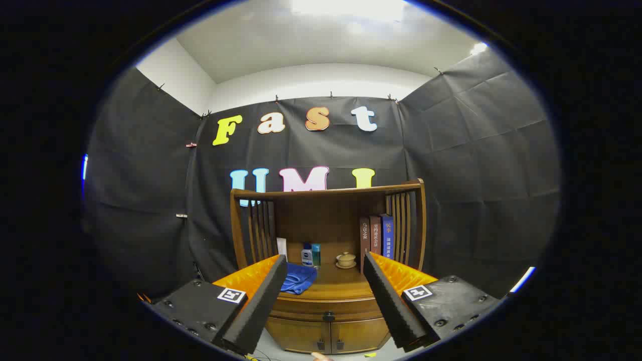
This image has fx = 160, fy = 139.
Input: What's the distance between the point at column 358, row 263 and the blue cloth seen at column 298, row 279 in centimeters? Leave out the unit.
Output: 31.2
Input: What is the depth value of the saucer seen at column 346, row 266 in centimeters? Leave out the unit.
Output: 61.0
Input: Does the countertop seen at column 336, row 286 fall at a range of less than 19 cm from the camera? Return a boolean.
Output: False
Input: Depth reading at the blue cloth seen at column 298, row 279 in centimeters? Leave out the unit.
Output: 44.8
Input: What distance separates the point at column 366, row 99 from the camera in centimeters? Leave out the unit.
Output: 128.5
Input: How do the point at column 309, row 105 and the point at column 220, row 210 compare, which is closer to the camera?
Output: point at column 220, row 210
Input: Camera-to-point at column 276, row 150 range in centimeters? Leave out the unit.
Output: 114.7
